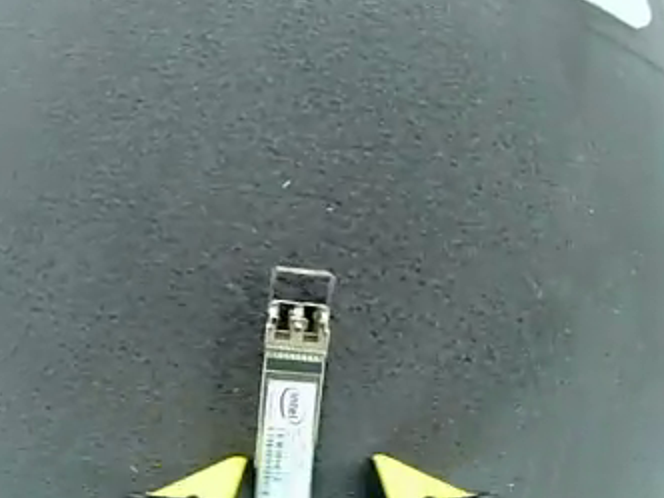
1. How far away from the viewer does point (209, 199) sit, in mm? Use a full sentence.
Point (209, 199) has a depth from the camera of 100 millimetres.
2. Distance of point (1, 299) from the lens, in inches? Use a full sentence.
The distance between the lens and point (1, 299) is 3 inches.
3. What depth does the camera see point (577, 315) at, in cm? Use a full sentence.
In camera coordinates, point (577, 315) has a depth of 11 centimetres.
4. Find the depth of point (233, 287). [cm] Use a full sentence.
The distance between the lens and point (233, 287) is 10 centimetres.
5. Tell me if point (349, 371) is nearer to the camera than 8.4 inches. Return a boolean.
true
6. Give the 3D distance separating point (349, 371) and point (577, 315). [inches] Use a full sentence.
From point (349, 371) to point (577, 315) it is 3 inches.
